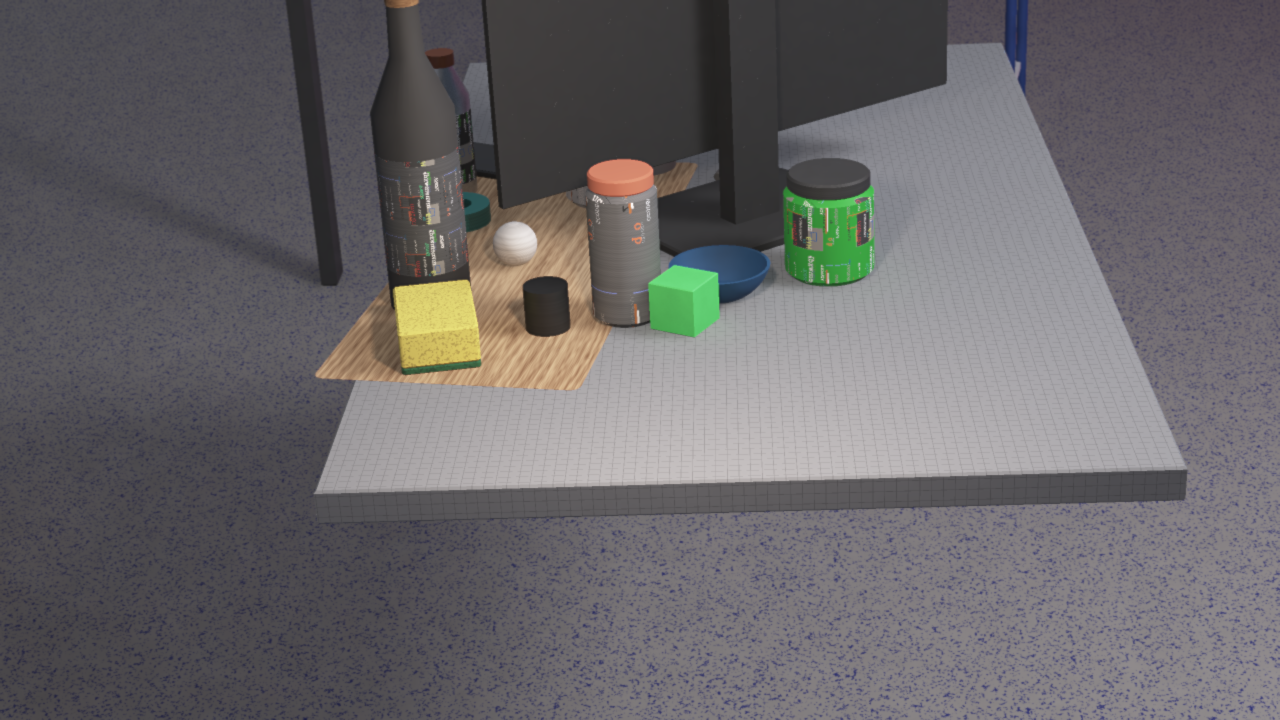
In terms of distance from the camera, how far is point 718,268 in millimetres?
1935

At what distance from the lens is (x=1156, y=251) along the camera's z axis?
3.893 m

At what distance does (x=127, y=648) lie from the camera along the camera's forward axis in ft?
9.238

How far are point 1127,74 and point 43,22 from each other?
9.741ft

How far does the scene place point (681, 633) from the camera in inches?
109.49

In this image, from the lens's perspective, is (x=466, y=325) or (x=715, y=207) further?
(x=715, y=207)

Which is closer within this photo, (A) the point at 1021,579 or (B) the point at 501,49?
(B) the point at 501,49

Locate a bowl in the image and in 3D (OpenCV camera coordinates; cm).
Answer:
(729, 267), at (8.4, -8.7, 193.4)

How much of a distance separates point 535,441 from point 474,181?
0.587m

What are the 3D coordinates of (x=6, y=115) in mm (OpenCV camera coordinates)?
(-1537, -593, 5012)

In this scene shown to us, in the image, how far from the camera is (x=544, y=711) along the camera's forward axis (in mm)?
2632

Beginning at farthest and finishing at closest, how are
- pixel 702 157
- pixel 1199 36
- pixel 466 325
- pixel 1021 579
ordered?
pixel 1199 36
pixel 1021 579
pixel 702 157
pixel 466 325

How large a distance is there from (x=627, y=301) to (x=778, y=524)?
1253 mm

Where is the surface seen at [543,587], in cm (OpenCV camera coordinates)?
(-13.6, 32.0, 290.6)

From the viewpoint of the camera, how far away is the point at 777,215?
6.743 feet

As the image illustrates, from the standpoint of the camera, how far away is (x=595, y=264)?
6.014 ft

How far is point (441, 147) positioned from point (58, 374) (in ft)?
6.559

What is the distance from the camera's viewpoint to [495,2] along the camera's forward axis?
1828 mm

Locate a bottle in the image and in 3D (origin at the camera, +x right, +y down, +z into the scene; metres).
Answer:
(417, 162), at (-0.197, -0.175, 1.833)
